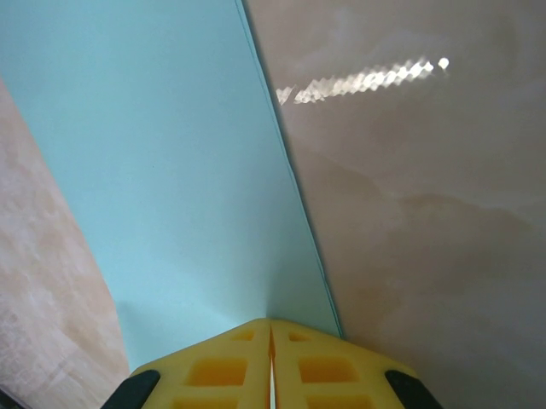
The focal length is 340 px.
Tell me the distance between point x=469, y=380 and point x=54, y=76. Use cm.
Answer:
I'd say 12.8 centimeters.
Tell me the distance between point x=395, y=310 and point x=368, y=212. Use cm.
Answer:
I'd say 2.2 centimeters.
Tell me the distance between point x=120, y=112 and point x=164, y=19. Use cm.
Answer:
I'd say 2.9 centimeters.
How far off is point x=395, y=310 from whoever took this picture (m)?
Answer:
Around 0.068 meters.
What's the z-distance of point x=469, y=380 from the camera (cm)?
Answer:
Its depth is about 6.6 centimeters.
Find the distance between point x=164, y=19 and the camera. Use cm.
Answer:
Its depth is about 6.8 centimeters.
